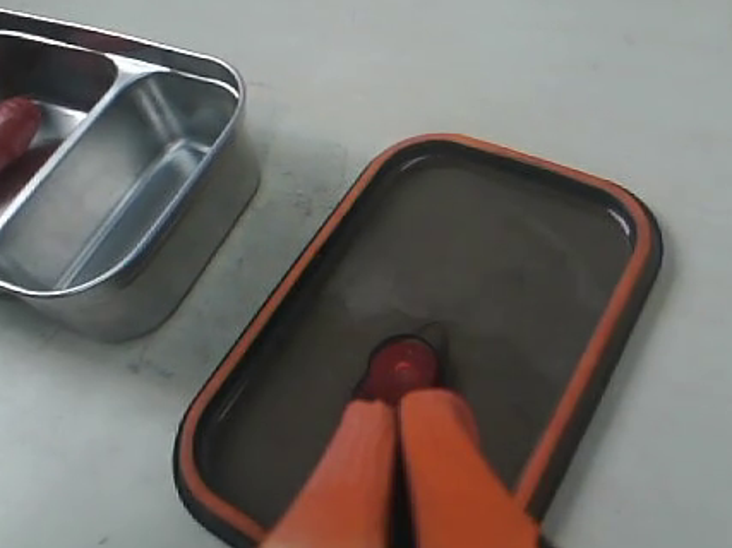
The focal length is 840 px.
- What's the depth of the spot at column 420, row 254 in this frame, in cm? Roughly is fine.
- 41 centimeters
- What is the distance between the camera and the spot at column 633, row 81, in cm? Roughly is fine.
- 45 centimeters
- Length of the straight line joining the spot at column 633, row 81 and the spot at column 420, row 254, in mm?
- 155 millimeters
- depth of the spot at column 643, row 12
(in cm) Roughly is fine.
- 48 centimeters
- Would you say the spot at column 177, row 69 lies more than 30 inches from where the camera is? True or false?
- false
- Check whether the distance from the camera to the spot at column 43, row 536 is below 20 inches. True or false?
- true
